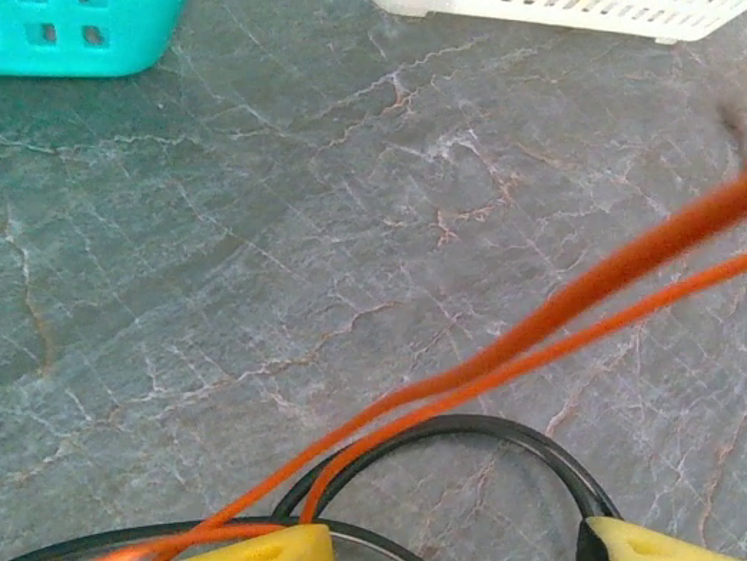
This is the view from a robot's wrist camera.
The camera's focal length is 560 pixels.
Prompt: Should a centred tool travel towards or away from the right side of the frame to grab the white basket at 670,19?
a: away from b: towards
Response: b

Prompt: To hold on to the teal basket at 46,36 for as long as possible while panning, which way should the camera go, left or right?
a: right b: left
Response: b

